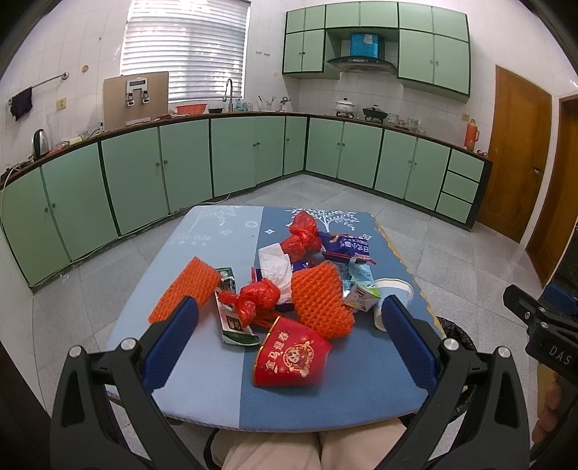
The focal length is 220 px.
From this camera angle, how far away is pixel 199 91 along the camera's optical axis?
68.54 inches

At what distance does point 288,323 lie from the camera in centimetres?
26.9

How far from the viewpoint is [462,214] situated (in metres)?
1.754

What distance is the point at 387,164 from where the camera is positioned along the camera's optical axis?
2092 millimetres

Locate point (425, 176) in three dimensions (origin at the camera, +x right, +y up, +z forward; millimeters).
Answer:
(1349, 616, 1880)

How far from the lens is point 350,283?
0.327 metres

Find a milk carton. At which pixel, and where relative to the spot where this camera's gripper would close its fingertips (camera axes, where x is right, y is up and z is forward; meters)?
(229, 318), offset (-0.083, -0.075, 0.149)

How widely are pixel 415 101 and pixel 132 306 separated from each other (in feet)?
9.879

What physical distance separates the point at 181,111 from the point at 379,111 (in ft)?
6.566

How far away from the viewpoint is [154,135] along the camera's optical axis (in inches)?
46.32

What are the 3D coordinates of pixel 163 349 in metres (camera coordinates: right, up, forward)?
(-0.051, -0.045, 0.070)

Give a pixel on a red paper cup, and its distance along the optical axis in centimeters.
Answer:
(293, 358), 22.9 centimeters

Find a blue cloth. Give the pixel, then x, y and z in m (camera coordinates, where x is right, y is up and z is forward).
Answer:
(224, 391), at (-0.081, -0.187, 0.214)

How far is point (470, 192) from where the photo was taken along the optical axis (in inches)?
63.53

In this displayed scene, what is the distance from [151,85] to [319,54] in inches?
78.07

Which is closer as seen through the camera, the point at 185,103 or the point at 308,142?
the point at 185,103

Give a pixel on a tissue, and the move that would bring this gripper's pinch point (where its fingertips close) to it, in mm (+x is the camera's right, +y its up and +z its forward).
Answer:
(278, 266), offset (-20, -13, 239)

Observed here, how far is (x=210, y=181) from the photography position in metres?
1.736

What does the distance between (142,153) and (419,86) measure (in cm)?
272.1

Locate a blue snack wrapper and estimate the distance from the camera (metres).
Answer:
[347, 248], 0.354 metres

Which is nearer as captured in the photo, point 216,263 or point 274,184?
point 216,263

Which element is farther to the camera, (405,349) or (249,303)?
(249,303)
